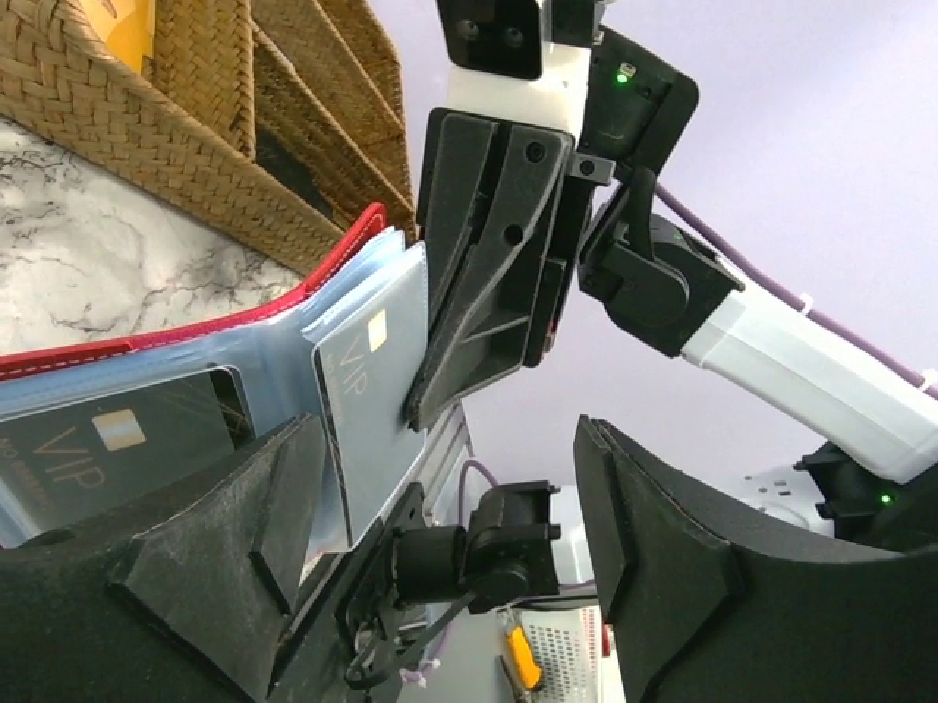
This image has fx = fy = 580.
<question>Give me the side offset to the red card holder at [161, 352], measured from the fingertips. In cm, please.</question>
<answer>6.5 centimeters to the left</answer>
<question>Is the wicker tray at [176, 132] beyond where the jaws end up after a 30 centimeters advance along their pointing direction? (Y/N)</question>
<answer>N</answer>
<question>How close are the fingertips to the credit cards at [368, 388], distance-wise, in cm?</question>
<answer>3.3 centimeters</answer>
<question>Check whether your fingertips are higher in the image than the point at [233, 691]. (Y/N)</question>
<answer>Y</answer>
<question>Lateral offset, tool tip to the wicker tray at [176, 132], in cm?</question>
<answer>12.1 centimeters to the left</answer>
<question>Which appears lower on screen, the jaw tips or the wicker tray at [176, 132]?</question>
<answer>the jaw tips</answer>
